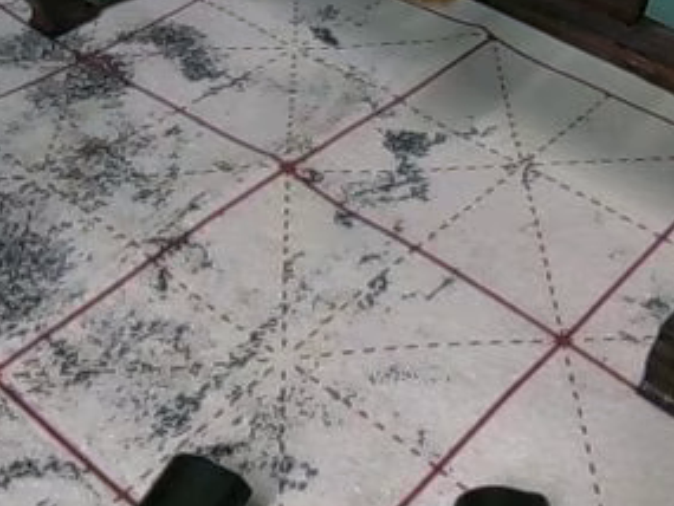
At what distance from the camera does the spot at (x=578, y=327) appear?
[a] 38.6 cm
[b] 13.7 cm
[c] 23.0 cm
c
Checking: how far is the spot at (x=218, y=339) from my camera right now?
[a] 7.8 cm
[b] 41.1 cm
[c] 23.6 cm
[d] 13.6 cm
c
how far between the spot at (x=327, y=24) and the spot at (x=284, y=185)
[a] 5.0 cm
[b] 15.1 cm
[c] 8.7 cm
c
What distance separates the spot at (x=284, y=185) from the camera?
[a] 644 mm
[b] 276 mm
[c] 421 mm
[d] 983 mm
b
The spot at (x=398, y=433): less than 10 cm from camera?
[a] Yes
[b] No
b
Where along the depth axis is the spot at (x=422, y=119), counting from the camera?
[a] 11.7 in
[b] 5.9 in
a
